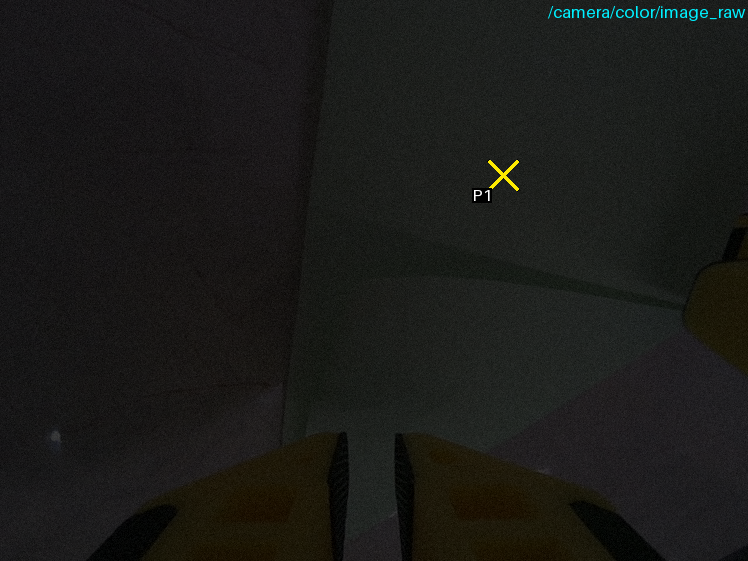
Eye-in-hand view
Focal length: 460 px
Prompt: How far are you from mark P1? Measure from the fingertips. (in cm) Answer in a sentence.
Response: Mark P1 is 7.7 cm away.

